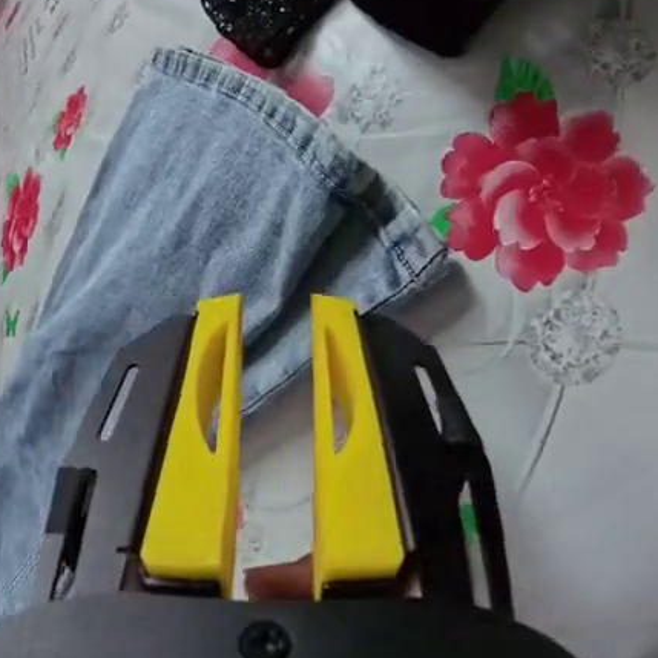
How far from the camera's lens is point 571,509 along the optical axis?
158 millimetres

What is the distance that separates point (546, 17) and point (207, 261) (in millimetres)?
227

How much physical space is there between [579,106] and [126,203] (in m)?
0.302

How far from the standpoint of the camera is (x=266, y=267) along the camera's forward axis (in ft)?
0.729

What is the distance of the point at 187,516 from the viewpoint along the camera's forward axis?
0.214 ft

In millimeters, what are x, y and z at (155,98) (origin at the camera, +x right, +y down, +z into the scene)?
(-132, -184, 296)

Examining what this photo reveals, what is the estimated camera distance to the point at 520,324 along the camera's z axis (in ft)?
0.576

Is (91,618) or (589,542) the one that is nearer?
(91,618)

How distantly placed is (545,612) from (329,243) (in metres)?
0.200

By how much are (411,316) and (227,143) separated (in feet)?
0.491

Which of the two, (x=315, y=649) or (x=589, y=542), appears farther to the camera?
(x=589, y=542)

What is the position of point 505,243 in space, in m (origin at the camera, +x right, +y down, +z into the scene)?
(0.077, -0.036, 0.180)

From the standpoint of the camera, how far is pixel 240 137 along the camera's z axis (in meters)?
0.236

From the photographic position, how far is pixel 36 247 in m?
0.452

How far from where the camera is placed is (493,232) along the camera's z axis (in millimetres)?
183

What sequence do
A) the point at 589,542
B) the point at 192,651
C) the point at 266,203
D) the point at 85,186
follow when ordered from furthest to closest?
the point at 85,186, the point at 266,203, the point at 589,542, the point at 192,651

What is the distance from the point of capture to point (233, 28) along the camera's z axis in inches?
10.09

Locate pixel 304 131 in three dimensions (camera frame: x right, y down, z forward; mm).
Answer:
(-10, -101, 208)

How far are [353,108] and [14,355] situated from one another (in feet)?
1.730

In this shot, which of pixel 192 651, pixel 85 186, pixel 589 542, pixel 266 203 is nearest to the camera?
pixel 192 651

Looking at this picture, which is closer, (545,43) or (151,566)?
(151,566)

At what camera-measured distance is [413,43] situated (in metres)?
0.202
